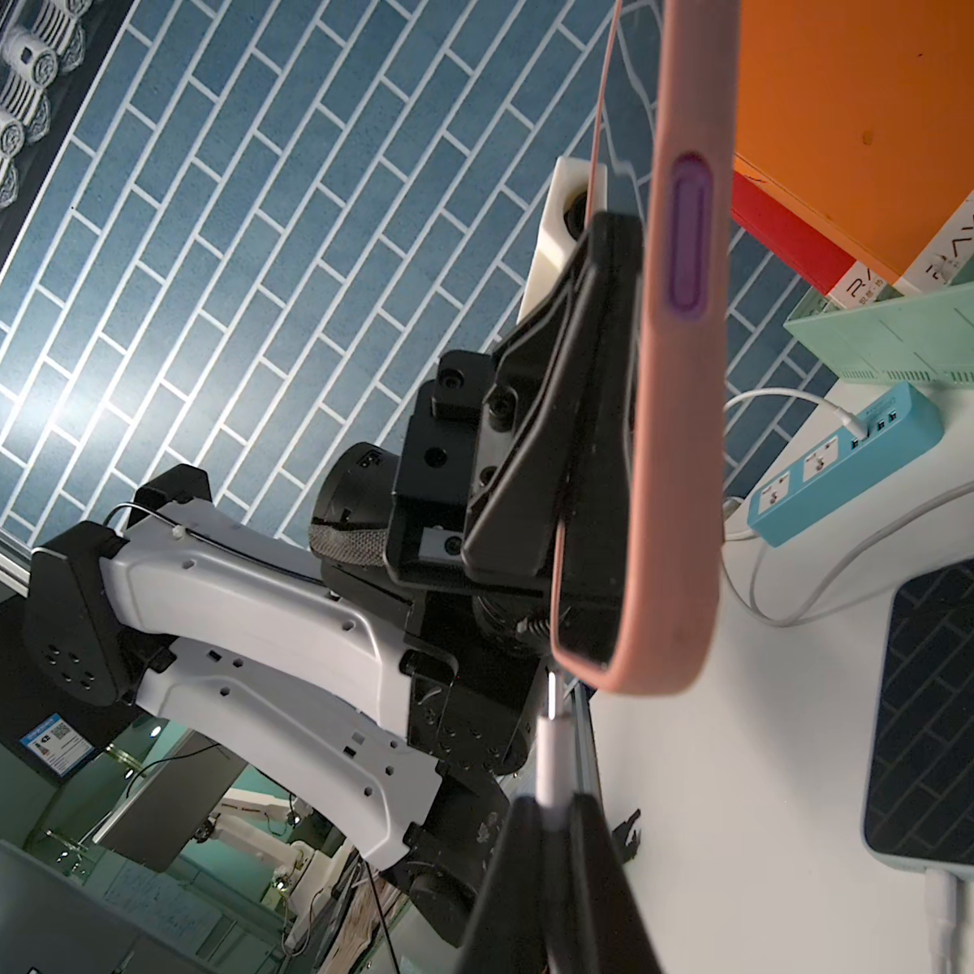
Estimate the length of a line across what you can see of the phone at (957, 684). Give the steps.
True span ≈ 14.4 cm
Edge pixels: (957, 562), (957, 875)
Span in pixels = 875 − 562 = 313 px
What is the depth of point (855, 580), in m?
0.37
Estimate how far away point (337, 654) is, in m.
0.31
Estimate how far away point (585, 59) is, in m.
0.59
